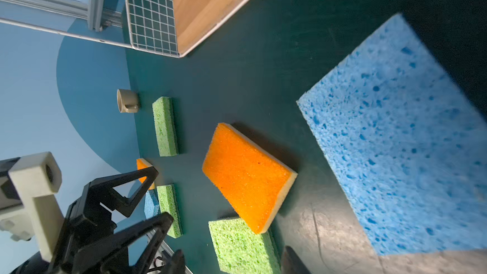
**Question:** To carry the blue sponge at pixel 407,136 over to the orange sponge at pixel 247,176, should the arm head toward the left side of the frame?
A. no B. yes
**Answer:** B. yes

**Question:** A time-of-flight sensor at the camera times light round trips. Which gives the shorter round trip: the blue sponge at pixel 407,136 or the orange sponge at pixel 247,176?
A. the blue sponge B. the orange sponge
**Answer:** A. the blue sponge

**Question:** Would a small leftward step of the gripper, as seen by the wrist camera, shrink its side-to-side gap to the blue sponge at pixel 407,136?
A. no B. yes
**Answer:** A. no

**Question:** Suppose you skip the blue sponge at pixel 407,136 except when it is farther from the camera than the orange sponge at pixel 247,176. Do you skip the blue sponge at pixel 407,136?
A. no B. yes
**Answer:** B. yes

